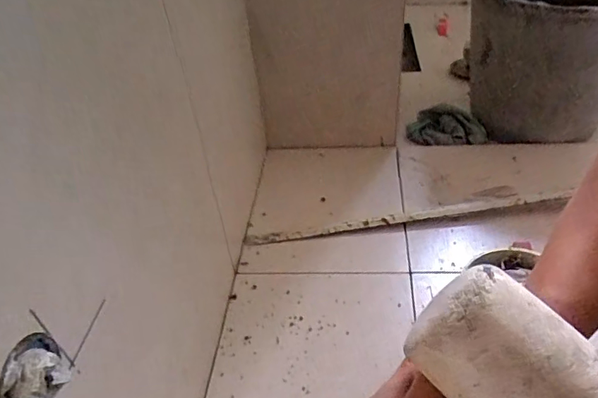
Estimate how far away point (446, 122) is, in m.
0.811
